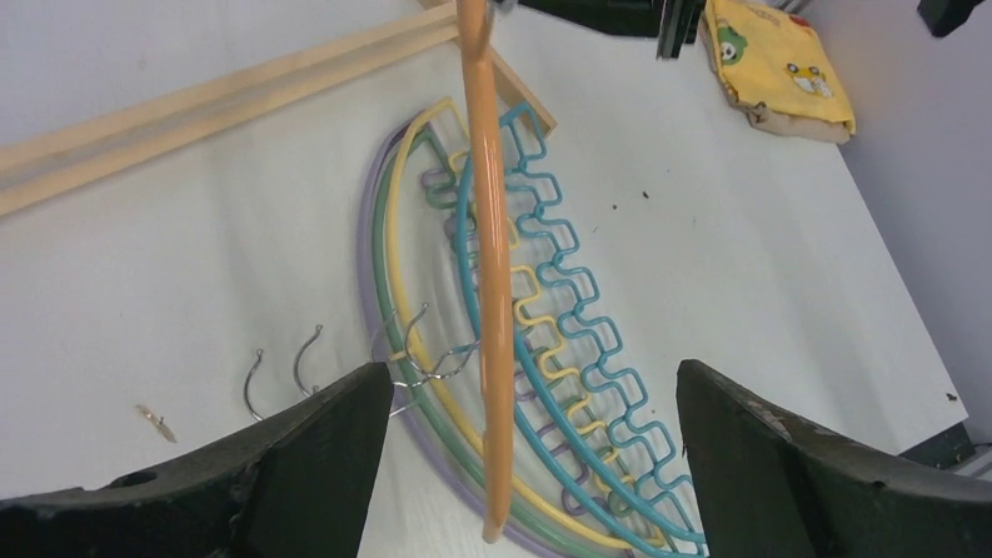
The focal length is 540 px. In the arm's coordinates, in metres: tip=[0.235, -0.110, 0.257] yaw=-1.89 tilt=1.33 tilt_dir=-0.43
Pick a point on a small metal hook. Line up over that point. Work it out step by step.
Small metal hook: at (299, 353)
Going straight down, the gripper lands at: (372, 472)
Offset right in the image: about -0.057 m
Offset up in the image: about 0.073 m
Image right, in the arm's axes = (cos(yaw), sin(yaw)) = (cos(-1.89), sin(-1.89)) = (-0.314, -0.949)
Image up, in the arm's axes = (-sin(yaw), cos(yaw)) = (0.949, -0.314)
Move = offset right * image right + offset up * image up = -0.057 * (-0.314, -0.949) + 0.073 * (0.949, -0.314) = (0.087, 0.031) m
New position = tip + move = (0.235, -0.110) + (0.087, 0.031) = (0.322, -0.079) m
Distance to move = sqrt(0.087^2 + 0.031^2) = 0.092 m
Lined up already (within 0.02 m)? 0.092 >= 0.02, so no
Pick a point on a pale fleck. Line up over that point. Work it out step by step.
Pale fleck: at (145, 412)
Going straight down, the gripper lands at: (372, 472)
Offset right in the image: about -0.133 m
Offset up in the image: about 0.027 m
Image right, in the arm's axes = (cos(yaw), sin(yaw)) = (cos(-1.89), sin(-1.89)) = (-0.314, -0.949)
Image up, in the arm's axes = (-sin(yaw), cos(yaw)) = (0.949, -0.314)
Move = offset right * image right + offset up * image up = -0.133 * (-0.314, -0.949) + 0.027 * (0.949, -0.314) = (0.067, 0.118) m
New position = tip + move = (0.235, -0.110) + (0.067, 0.118) = (0.302, 0.008) m
Distance to move = sqrt(0.067^2 + 0.118^2) = 0.136 m
Lined up already (within 0.02 m)? 0.136 >= 0.02, so no
